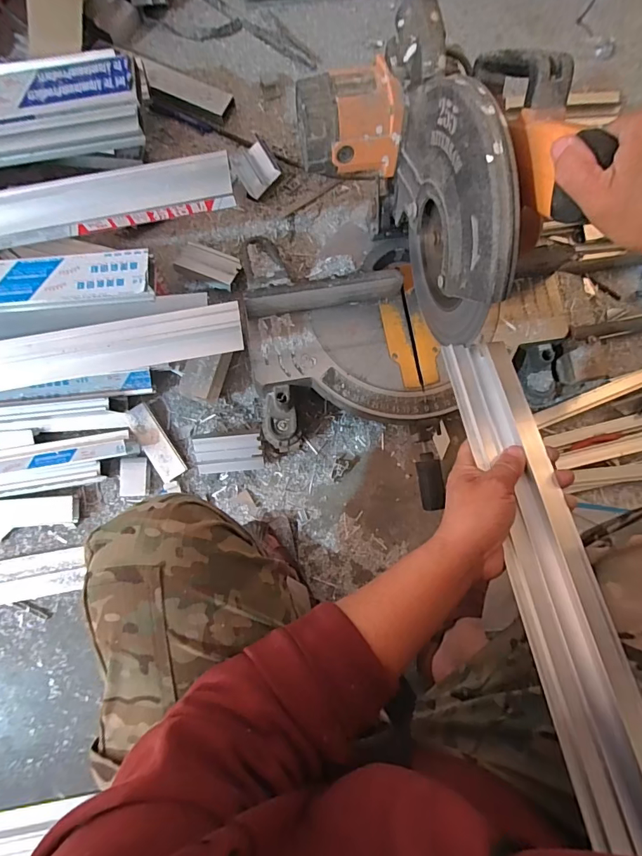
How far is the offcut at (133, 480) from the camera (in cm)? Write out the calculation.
Edge pixels: (133, 457), (133, 499)
Real span ≈ 7.1 cm
Apparent span = 499 - 457 = 42 px
Focal length ≈ 440 px
Distance = focal length × real span / apparent span = 440 × 7.1 / 42 = 74.4 cm
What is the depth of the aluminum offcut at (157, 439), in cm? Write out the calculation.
Edge pixels: (132, 408), (177, 478)
Real span ≈ 14.2 cm
Apparent span = √((177 - 132)² + (478 - 408)²) = 83 px
Distance = focal length × real span / apparent span = 440 × 14.2 / 83 = 75.3 cm
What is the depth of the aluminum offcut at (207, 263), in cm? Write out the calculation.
Edge pixels: (179, 253), (236, 278)
Real span ≈ 11.1 cm
Apparent span = √((236 - 179)² + (278 - 253)²) = 62 px
Distance = focal length × real span / apparent span = 440 × 11.1 / 62 = 78.8 cm
